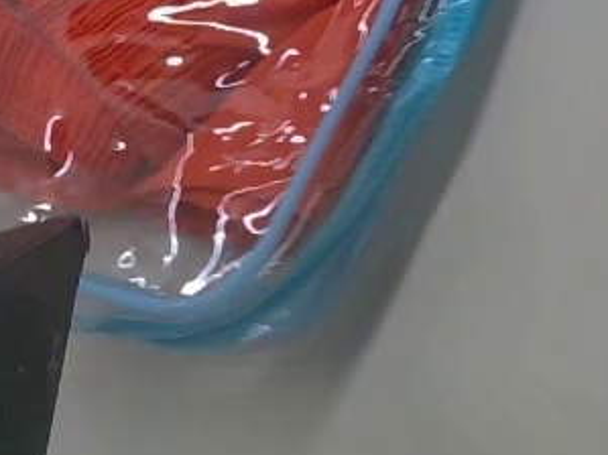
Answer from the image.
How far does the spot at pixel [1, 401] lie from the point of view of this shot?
73 millimetres

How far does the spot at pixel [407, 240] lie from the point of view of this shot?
207 millimetres

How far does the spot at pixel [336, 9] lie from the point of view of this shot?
190 millimetres

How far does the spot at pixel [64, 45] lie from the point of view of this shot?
196 millimetres

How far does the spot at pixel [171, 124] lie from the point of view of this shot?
193 millimetres

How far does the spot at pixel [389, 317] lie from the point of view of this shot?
203 millimetres

